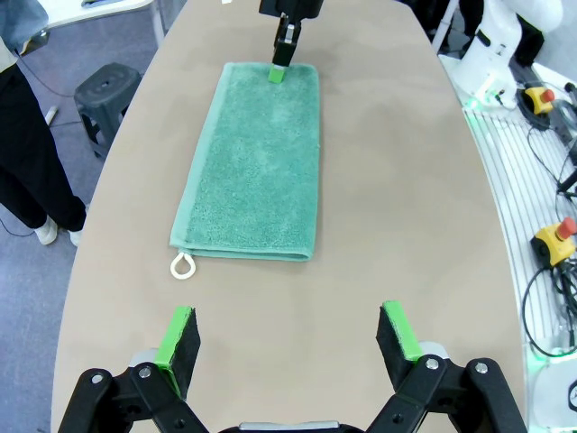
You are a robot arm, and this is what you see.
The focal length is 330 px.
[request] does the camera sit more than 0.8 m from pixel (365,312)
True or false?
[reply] false
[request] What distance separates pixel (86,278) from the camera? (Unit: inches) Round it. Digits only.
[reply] 14
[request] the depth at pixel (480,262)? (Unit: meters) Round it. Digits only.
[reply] 0.39
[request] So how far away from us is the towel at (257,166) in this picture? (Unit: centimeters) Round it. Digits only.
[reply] 44
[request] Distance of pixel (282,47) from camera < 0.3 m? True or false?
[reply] false
